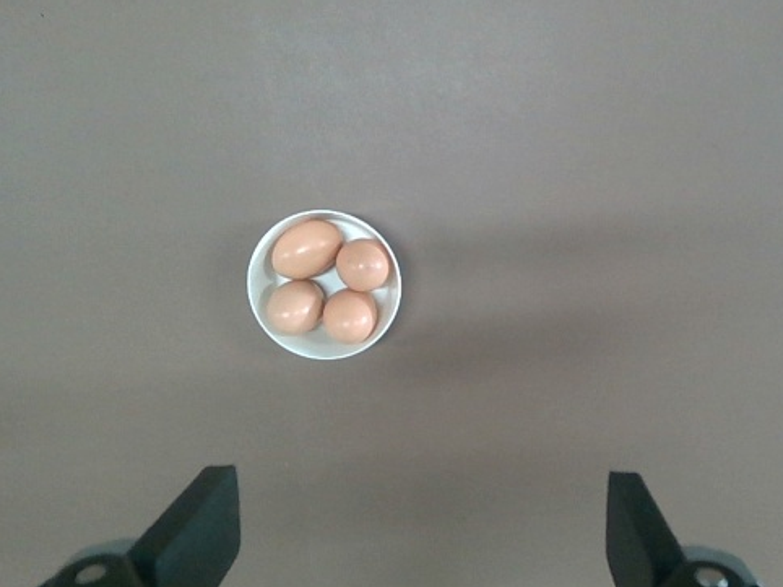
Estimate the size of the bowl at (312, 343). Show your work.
Real size ~ 12.0 cm
Edge pixels: (247, 285), (400, 285)
Size in pixels = 400 - 247 = 153 px
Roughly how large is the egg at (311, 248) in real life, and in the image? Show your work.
Real size ~ 5.0 cm
Edge pixels: (273, 248), (338, 248)
Size in pixels = 338 - 273 = 65 px
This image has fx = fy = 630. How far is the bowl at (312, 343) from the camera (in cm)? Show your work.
Distance from the camera = focal length * real size / size in pixels = 630 * 12.0 / 153 = 49.4 cm
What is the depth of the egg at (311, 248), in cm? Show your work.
Distance from the camera = focal length * real size / size in pixels = 630 * 5.0 / 65 = 48.5 cm
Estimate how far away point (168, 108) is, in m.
0.505
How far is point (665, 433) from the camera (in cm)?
57.2
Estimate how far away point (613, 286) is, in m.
0.547
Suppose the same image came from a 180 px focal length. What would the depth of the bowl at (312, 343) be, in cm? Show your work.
Distance from the camera = focal length * real size / size in pixels = 180 * 12.0 / 153 = 14.1 cm
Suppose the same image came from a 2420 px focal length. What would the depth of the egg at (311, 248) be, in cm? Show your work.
Distance from the camera = focal length * real size / size in pixels = 2420 * 5.0 / 65 = 186.2 cm
